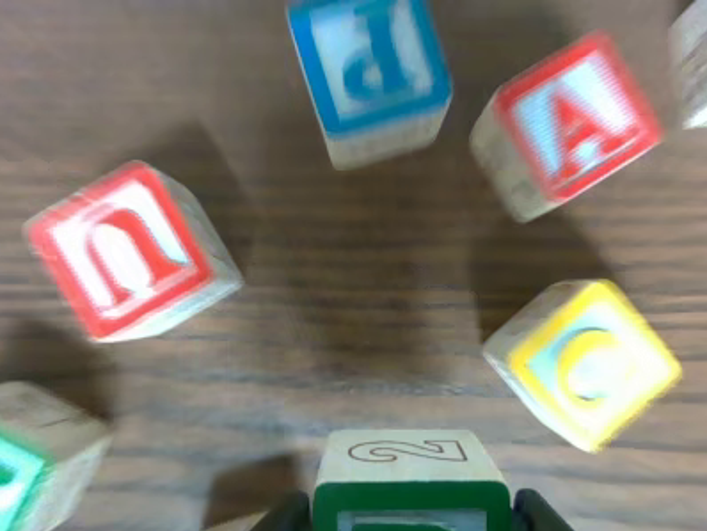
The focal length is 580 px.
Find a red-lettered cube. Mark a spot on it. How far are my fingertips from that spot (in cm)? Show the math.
Where the fingertips would meet: at (396, 524), depth ≈ 9.5 cm
Red-lettered cube: at (565, 126), depth ≈ 13.1 cm
Forward = object depth - fingertip depth = 13.1 - 9.5 = 3.6 cm
Right of the fingertips ≈ 3.8 cm
Down from the fingertips ≈ -7.8 cm
Total distance = √(forward² + right² + down²) = √(3.6² + 3.8² + (-7.8)²) = 9.4 cm
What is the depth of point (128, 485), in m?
0.157
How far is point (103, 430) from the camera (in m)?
0.154
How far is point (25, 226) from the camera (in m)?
0.153
